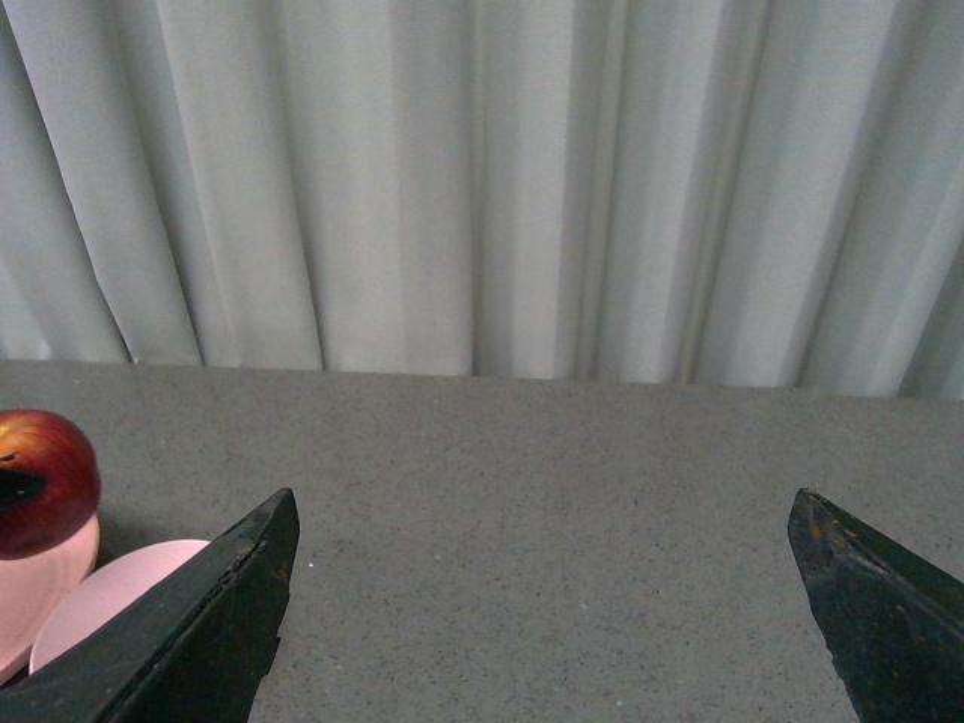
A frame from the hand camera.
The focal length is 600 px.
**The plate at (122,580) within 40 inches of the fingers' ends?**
yes

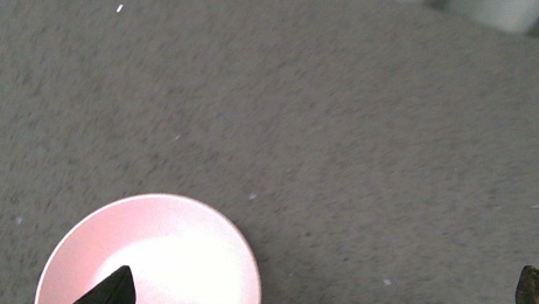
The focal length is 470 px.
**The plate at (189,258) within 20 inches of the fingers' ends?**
yes

